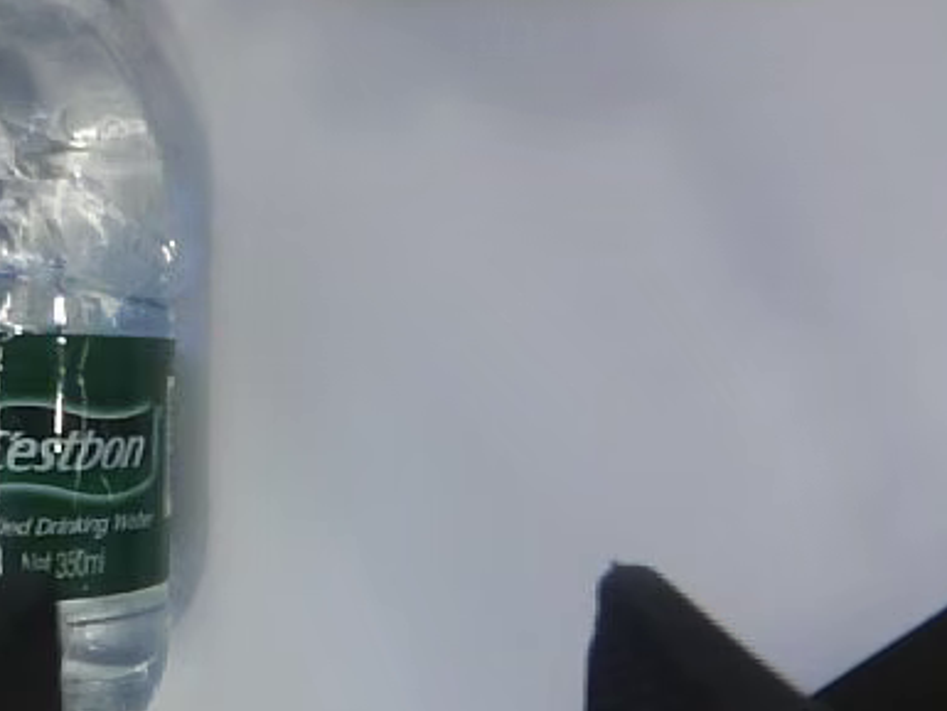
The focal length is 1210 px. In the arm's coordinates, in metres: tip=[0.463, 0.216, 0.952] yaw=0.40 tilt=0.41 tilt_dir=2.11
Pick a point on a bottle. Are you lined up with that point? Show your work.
Bottle: pixel (38, 271)
Going straight down, the gripper lands at: (360, 490)
Gap right in the picture ≈ -0.065 m
Gap up in the picture ≈ 0.049 m
Picture right, in the arm's axes = (cos(yaw), sin(yaw)) = (cos(0.40), sin(0.40)) = (0.921, 0.389)
Picture up, in the arm's axes = (-sin(yaw), cos(yaw)) = (-0.389, 0.921)
Move = gap right × picture right + gap up × picture up = -0.065 × (0.921, 0.389) + 0.049 × (-0.389, 0.921) = (-0.079, 0.020) m
New position = tip + move = (0.463, 0.216) + (-0.079, 0.020) = (0.384, 0.236) m
Length of the move = √((-0.079)² + 0.020²) = 0.081 m
Lined up (within 0.02 m)? 0.081 ≥ 0.02, so no
